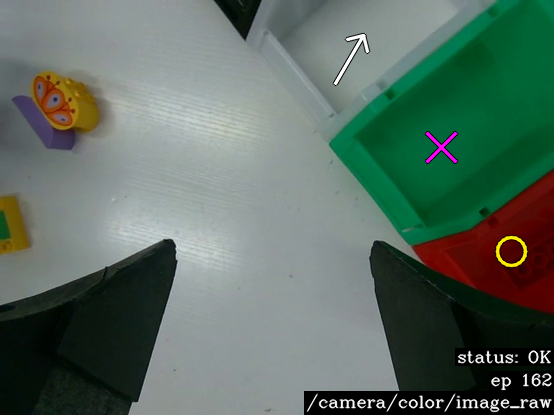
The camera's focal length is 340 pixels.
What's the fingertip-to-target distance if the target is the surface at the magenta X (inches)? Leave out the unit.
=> 9.6
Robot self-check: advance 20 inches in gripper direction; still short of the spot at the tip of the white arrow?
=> Nope.
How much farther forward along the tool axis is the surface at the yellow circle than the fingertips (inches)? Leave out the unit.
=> 3.5
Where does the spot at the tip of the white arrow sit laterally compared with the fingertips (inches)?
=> right 3.1
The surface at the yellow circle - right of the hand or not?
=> Yep.
